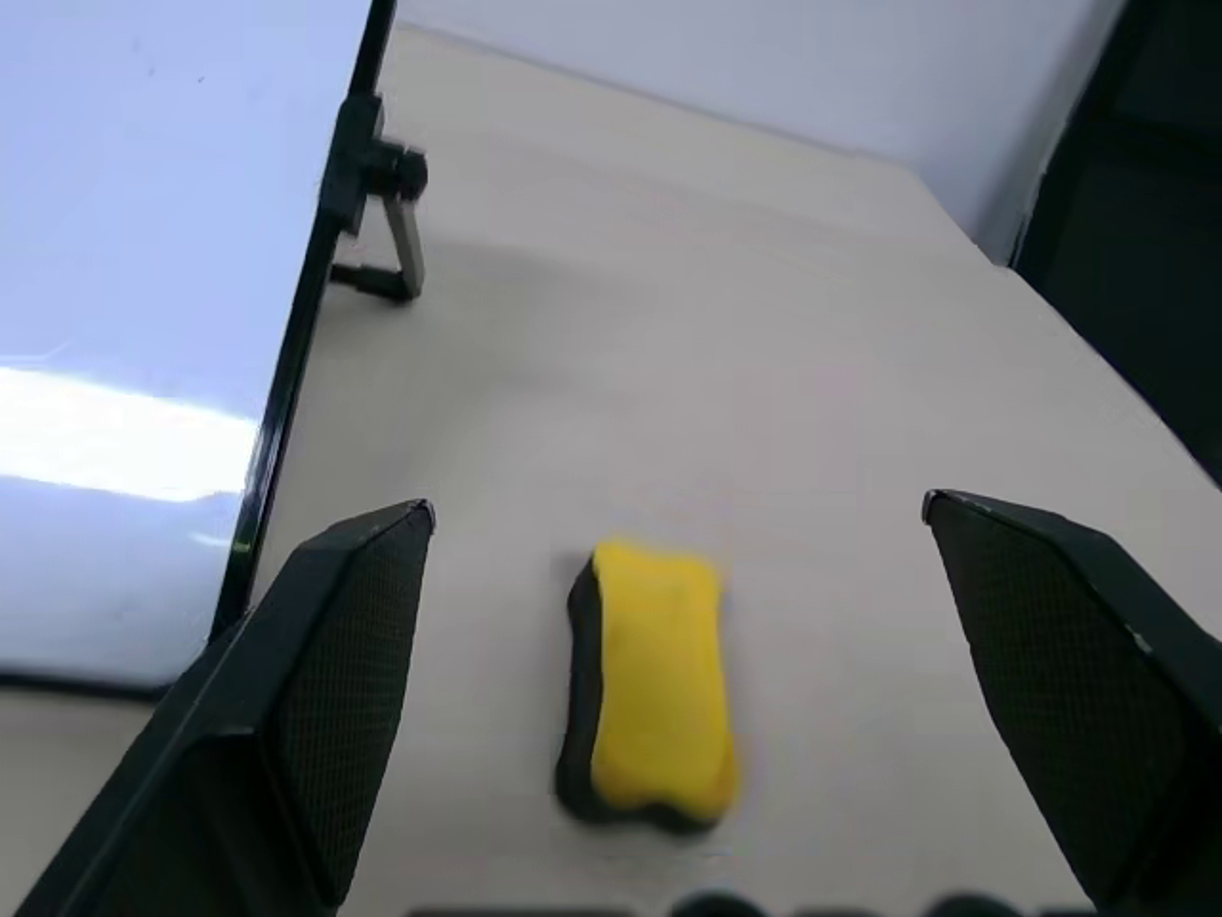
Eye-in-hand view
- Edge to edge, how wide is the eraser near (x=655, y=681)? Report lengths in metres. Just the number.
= 0.038
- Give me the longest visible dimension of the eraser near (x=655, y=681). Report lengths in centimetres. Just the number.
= 6.7
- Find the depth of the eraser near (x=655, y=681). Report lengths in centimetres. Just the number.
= 17.7
